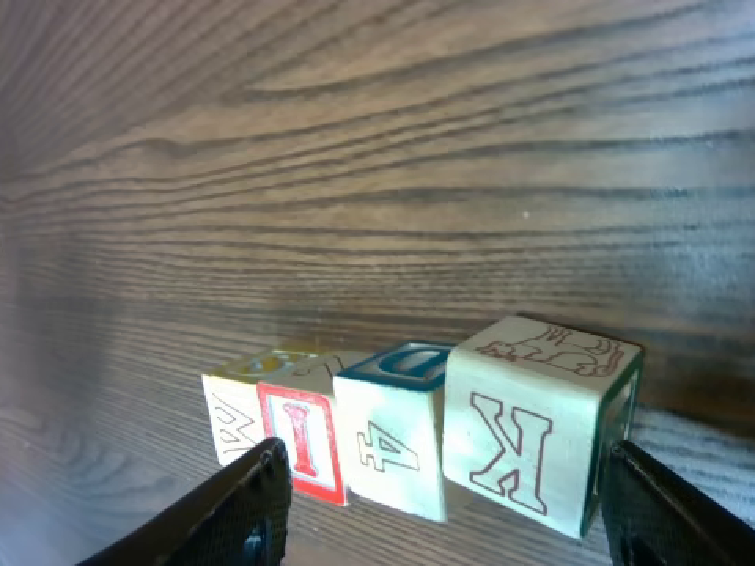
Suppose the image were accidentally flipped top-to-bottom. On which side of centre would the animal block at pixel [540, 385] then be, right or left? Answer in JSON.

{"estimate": "right"}

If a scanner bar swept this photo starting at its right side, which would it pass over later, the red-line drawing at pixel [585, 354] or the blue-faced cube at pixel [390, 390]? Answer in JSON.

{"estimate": "the blue-faced cube"}

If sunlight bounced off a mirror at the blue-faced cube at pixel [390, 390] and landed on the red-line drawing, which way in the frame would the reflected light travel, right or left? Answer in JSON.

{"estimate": "right"}

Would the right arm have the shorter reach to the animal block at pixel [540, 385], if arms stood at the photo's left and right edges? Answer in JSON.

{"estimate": "yes"}

